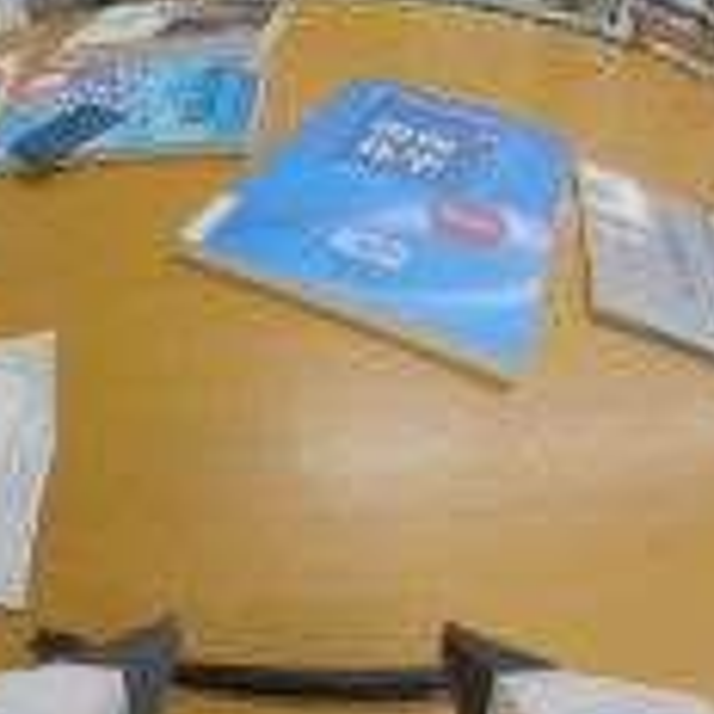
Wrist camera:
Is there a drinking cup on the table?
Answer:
No, there is no drinking cup on the table.
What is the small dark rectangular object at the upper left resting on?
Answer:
It is resting on a book with a blue and purple cover.
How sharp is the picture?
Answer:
Blurry and low in detail.
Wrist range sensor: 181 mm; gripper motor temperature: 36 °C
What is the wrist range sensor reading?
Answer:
The wrist range sensor reads 181 mm.
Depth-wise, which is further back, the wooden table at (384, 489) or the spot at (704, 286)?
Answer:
spot at (704, 286)
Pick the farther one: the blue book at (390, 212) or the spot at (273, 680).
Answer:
blue book
